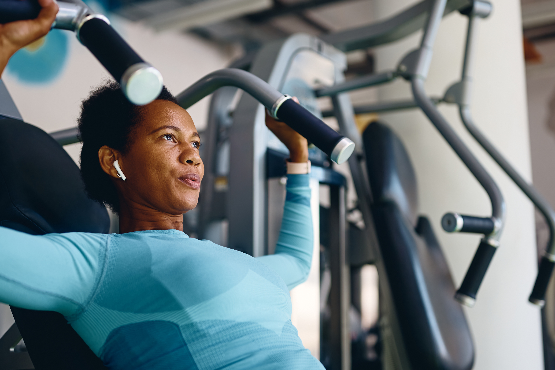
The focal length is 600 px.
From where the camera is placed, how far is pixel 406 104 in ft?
6.73

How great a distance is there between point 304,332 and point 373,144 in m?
0.65

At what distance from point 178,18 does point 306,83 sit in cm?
285

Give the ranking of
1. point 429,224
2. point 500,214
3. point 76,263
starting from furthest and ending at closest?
point 429,224 > point 500,214 > point 76,263

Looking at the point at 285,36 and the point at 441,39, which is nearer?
the point at 441,39

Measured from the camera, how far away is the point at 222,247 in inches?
38.3

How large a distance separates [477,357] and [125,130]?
1.61 m

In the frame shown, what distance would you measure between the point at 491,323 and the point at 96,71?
2.71 meters

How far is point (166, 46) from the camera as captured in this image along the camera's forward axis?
539 centimetres

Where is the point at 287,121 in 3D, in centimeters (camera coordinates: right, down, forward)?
(1, -10, 91)

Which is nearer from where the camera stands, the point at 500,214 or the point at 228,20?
the point at 500,214

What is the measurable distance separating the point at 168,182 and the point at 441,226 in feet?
3.12

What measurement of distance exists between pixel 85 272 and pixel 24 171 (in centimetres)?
26

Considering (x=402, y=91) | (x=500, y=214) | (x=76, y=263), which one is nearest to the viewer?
(x=76, y=263)

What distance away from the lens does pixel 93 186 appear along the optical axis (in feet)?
3.54

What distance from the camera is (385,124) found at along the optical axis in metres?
2.09

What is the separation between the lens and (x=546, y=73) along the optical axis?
6.58m

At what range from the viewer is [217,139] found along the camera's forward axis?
6.97 ft

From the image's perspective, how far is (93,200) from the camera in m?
1.10

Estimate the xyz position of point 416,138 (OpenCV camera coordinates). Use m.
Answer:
(0.53, -0.18, 2.30)

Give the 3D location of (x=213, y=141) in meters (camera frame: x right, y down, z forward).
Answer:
(-0.23, -0.16, 2.12)

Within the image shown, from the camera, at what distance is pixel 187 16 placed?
445 cm
